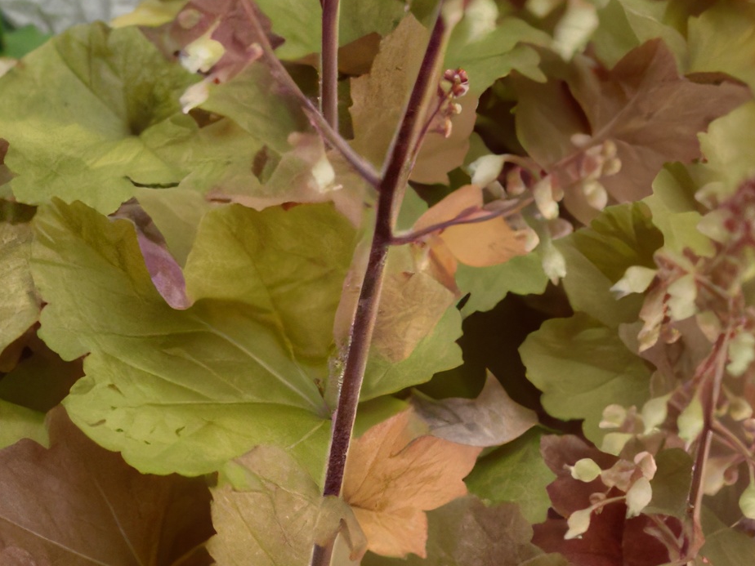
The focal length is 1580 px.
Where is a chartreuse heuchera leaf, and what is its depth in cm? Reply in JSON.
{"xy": [215, 338], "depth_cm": 50.2}
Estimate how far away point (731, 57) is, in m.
0.607
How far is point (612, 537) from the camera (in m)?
0.427
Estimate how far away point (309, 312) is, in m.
0.496
